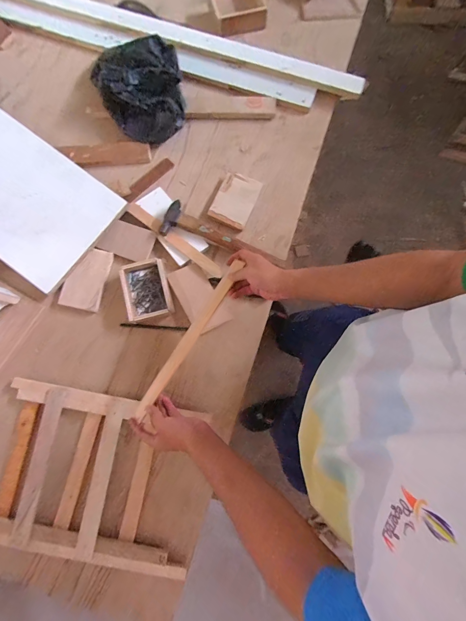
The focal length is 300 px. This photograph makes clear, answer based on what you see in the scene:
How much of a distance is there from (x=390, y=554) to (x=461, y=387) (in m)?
0.129

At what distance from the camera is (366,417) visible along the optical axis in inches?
11.95

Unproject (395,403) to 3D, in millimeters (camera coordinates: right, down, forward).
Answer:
(148, 85, 274)

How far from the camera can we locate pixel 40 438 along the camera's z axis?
0.610 m

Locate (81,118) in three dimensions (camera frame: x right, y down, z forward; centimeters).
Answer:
(-40.6, -51.5, 80.4)

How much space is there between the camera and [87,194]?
709mm

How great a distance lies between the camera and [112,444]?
62.4cm

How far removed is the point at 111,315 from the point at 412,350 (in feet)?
2.019

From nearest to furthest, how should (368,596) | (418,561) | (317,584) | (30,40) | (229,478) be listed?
(418,561)
(368,596)
(317,584)
(229,478)
(30,40)

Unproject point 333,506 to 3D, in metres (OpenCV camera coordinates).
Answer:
(0.128, 0.249, 0.381)

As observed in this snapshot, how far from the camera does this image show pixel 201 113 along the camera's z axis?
78.8 centimetres

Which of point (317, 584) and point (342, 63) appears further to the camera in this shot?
point (342, 63)

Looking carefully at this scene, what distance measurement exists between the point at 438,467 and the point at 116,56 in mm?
1021

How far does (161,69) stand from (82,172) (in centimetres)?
31.5

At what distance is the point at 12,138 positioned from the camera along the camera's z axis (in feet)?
2.333

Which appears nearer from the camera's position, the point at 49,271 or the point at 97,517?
the point at 97,517

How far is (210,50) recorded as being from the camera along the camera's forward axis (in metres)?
0.811

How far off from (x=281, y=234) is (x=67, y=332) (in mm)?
562

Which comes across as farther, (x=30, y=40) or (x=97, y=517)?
(x=30, y=40)

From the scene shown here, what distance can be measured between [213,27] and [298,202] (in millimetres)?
619

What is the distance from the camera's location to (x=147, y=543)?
60.2cm

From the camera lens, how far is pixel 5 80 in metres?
0.840

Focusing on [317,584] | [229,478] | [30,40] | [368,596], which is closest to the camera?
[368,596]
